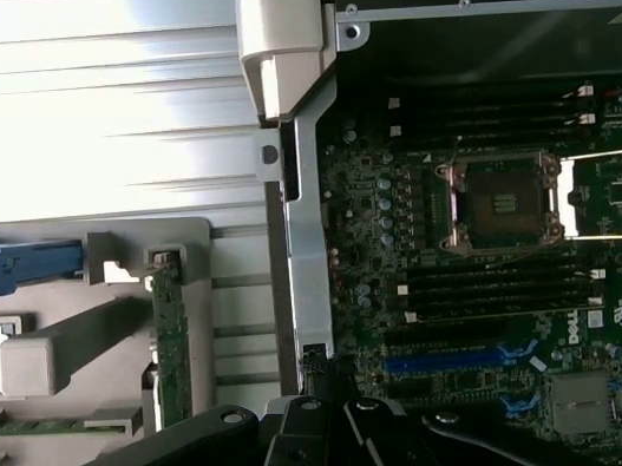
What is the depth value of the motherboard near x=480, y=300?

About 355 mm

Depth to the holder near x=67, y=353, please.

About 241 mm

What's the distance to the memory stick near x=37, y=426 from the camera position?

About 346 mm

What's the depth to point x=524, y=98?

About 353 mm

Find the distance between point x=240, y=430 and the camera.

About 96 mm

